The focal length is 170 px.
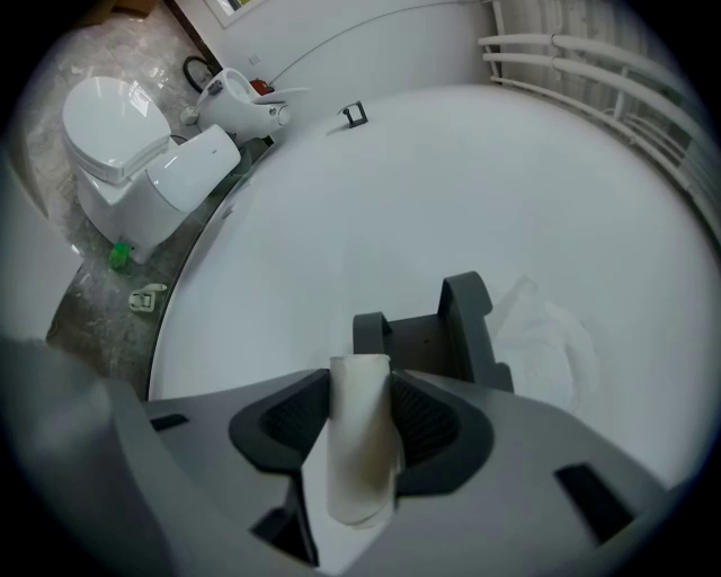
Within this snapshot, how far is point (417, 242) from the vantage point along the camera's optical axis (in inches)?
8.43

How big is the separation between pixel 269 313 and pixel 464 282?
0.877 ft

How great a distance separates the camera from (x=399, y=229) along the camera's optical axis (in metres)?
0.236

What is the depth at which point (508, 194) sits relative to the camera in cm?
19.4

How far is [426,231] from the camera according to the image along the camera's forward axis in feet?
0.713

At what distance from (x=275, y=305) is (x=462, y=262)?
273mm

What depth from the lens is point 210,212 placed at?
0.861 meters

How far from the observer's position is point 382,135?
0.458m

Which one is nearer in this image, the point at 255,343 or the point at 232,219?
the point at 255,343

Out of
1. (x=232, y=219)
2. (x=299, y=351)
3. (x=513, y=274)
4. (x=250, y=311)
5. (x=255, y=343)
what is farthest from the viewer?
(x=232, y=219)

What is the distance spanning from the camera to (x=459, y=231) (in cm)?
19.9

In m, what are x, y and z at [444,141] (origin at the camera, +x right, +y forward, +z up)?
(0.208, 0.323, 0.354)

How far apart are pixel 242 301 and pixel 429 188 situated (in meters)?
0.403

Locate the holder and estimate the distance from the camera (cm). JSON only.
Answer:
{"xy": [434, 335], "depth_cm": 15.4}

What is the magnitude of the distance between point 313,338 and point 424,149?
0.460 meters

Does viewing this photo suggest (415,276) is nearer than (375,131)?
Yes

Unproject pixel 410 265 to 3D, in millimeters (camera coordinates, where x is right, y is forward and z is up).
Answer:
(61, 203, 23)

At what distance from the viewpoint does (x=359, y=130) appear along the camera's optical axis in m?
0.583

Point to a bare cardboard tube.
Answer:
[362,434]
